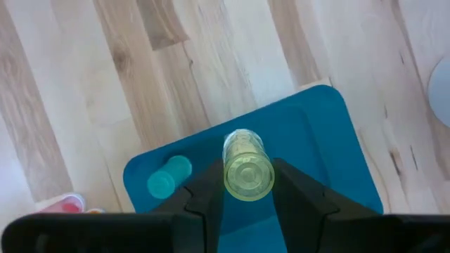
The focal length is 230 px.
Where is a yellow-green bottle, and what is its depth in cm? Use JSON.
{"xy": [249, 176], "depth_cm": 9.7}
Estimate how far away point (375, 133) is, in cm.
24.7
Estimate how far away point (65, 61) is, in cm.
24.3
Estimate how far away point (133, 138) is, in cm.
24.6
